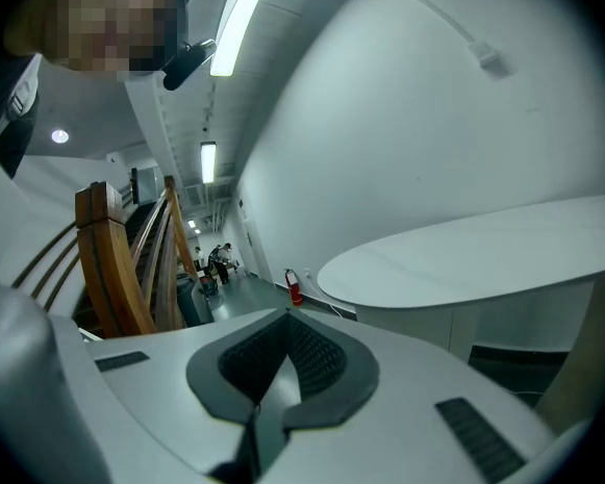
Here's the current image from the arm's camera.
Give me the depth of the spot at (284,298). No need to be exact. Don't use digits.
Two hundred twenty-four centimetres

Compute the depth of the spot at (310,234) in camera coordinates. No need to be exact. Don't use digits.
One hundred forty-three centimetres

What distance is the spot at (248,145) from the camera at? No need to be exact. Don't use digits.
One hundred ninety-six centimetres

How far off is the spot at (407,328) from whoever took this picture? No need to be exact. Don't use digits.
Twenty-six centimetres

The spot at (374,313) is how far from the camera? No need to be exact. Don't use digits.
Thirty-two centimetres

